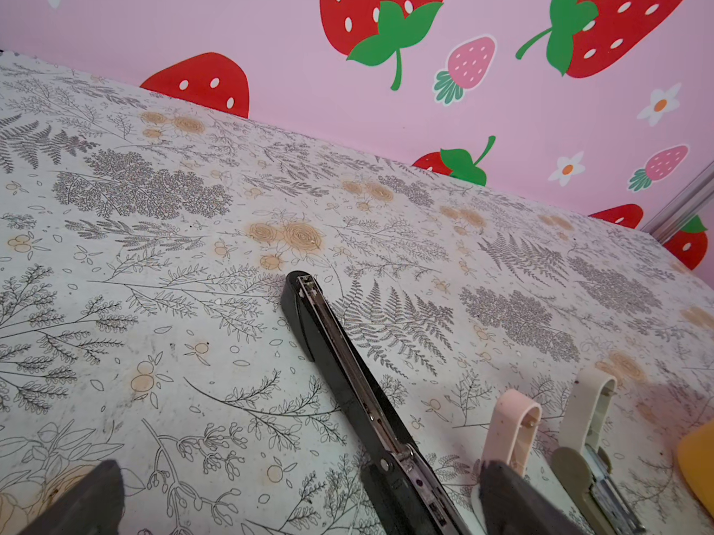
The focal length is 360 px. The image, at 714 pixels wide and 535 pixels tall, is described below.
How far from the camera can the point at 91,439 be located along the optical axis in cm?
17.4

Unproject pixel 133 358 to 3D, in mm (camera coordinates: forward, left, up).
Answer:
(212, 142, -54)

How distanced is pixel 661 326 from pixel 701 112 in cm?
40.1

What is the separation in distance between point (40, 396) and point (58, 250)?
113 mm

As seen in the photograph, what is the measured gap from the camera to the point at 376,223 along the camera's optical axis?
0.441 metres

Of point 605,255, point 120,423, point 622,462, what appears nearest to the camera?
point 120,423

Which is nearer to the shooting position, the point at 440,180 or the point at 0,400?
the point at 0,400

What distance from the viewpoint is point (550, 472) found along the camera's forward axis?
11.40 inches

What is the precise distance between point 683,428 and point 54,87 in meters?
0.745

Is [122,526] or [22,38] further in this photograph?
[22,38]

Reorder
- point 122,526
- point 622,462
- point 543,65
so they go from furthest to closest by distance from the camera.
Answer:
point 543,65, point 622,462, point 122,526

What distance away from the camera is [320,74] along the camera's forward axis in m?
0.534

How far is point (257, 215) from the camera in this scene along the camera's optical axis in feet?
1.191

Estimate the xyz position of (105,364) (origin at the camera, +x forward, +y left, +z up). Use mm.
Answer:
(202, 153, -56)

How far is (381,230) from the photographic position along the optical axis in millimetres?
435

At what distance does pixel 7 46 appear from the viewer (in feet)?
1.384

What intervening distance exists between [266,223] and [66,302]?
18.5 cm

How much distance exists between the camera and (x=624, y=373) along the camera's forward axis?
42.0cm

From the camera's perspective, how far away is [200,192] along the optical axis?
1.158 ft

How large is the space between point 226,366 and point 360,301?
0.138 m

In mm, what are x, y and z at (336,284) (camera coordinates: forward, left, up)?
(339, 21, -15)

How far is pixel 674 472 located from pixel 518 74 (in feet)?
1.654
